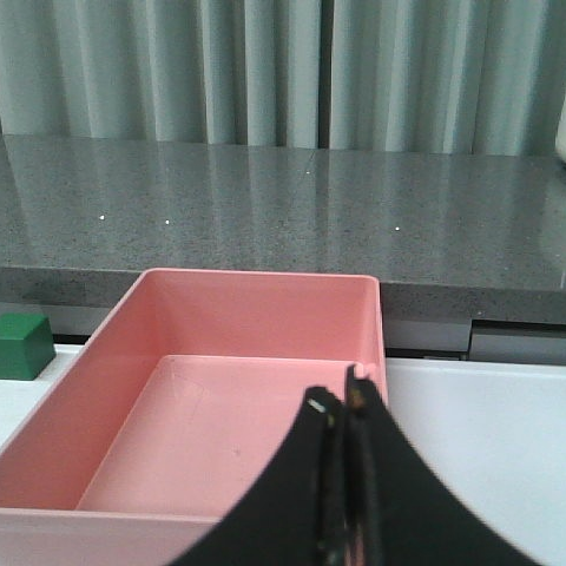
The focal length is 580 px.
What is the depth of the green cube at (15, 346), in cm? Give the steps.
Physical size: about 6.7 cm
Edge pixels: (15, 314), (15, 379)
Size in pixels = 379 - 314 = 65 px
Distance from the camera = focal length * physical size / size in pixels = 580 * 6.7 / 65 = 59.8 cm
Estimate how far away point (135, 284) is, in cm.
56.6
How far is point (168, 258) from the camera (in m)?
0.65
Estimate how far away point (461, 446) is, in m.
0.52
